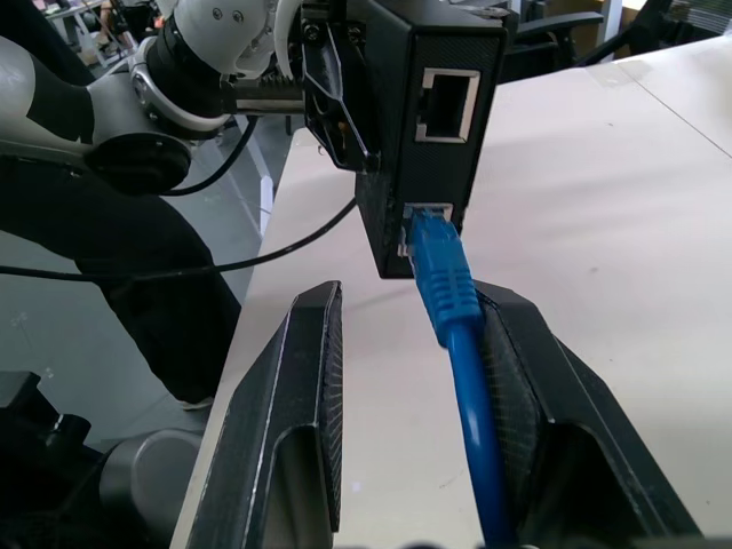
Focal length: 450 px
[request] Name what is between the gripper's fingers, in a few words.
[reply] A blue cable
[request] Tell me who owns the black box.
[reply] I can't tell who owns the black box from the photo.
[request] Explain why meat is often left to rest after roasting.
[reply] Resting helps the meat hold on to its juices when it is cut.
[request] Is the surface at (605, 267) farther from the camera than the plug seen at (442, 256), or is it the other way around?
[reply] the surface at (605, 267)
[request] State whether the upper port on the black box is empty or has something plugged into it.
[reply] The upper port is empty.
